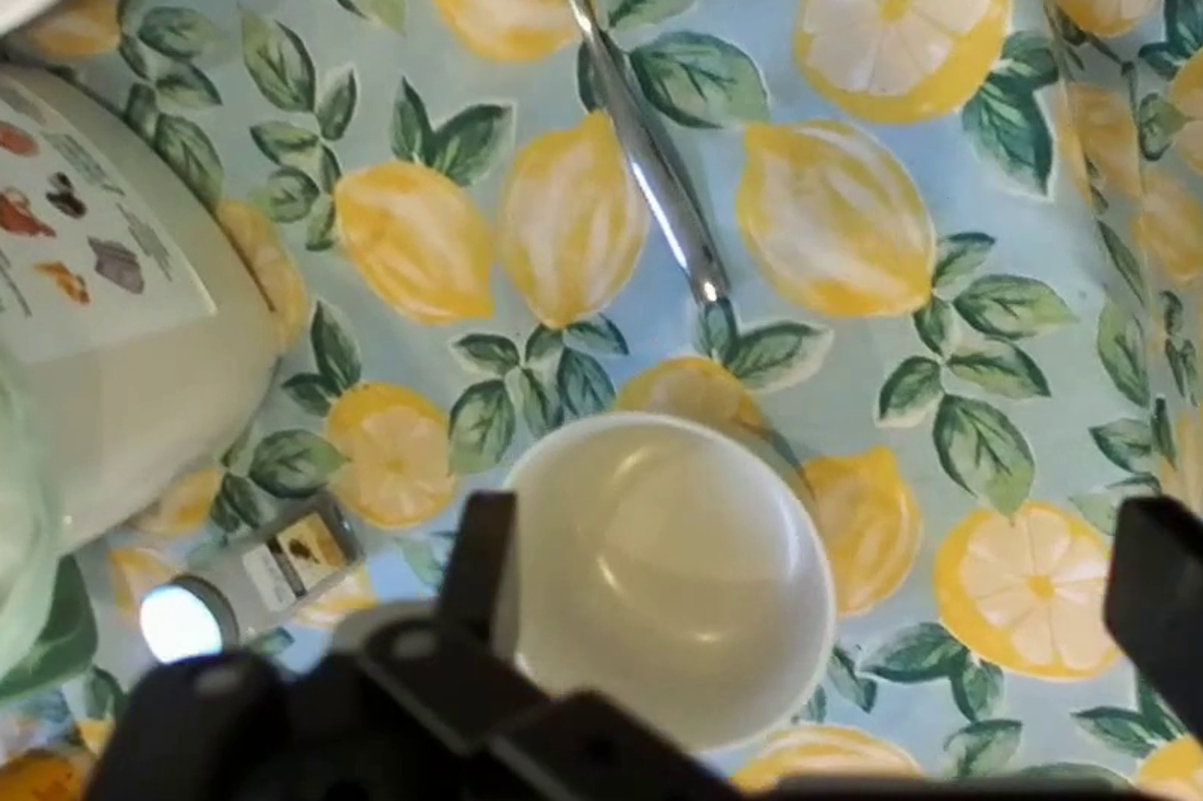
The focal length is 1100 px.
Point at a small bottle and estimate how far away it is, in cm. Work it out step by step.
Position in the image: (271, 571)
Endpoints: (147, 645), (350, 529)
Size in pixels = sqrt((350 - 147)^2 + (645 - 529)^2) = 234 px
Actual size ≈ 10.8 cm
Distance from the camera = focal length * actual size / size in pixels = 1100 * 10.8 / 234 = 50.8 cm
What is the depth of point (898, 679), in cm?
47.8
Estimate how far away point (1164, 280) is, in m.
0.596
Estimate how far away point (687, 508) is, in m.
0.477
